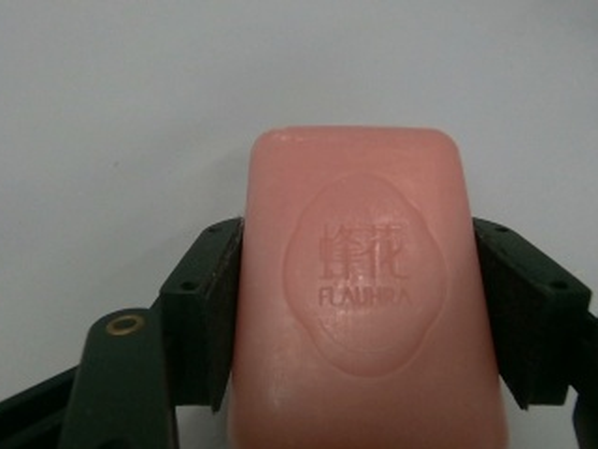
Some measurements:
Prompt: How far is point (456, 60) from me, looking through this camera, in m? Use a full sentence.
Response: The distance between the lens and point (456, 60) is 0.146 metres.

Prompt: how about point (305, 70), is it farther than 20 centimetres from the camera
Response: No.

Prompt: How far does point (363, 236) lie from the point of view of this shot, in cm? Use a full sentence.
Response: Measured from the camera, point (363, 236) is 8.2 centimetres away.

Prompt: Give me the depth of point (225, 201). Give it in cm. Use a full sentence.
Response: The distance between the lens and point (225, 201) is 12.1 centimetres.

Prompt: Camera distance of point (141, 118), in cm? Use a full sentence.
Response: The z-distance from the camera to point (141, 118) is 13.3 centimetres.

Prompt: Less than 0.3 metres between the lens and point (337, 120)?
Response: Yes.

